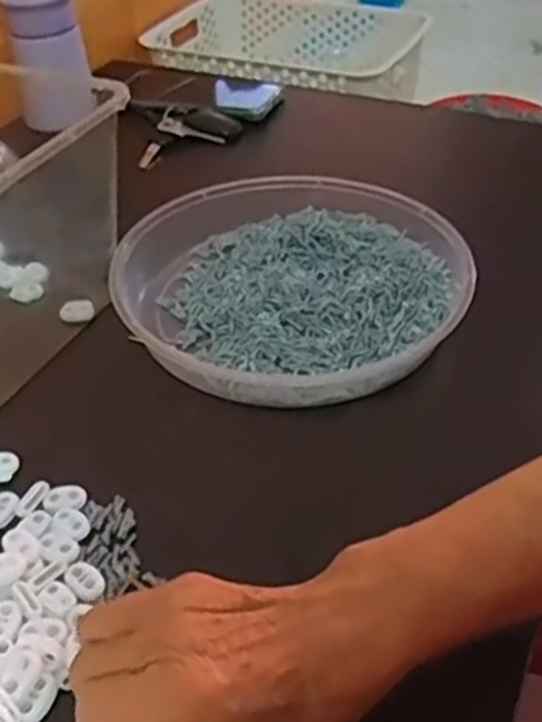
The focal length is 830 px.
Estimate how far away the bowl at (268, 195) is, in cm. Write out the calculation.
Edges: (108, 292), (474, 292)
Real span ≈ 24.8 cm
Apparent span = 474 - 108 = 366 px
Depth = focal length × real span / apparent span = 830 × 24.8 / 366 = 56.2 cm
